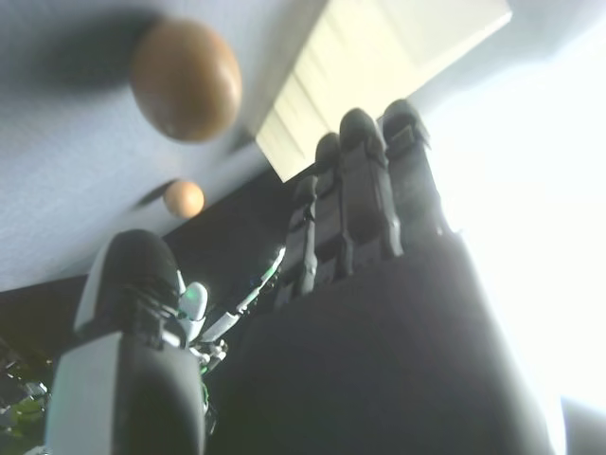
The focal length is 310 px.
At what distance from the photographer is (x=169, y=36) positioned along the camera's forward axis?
0.11 meters

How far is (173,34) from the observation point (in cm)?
10.7
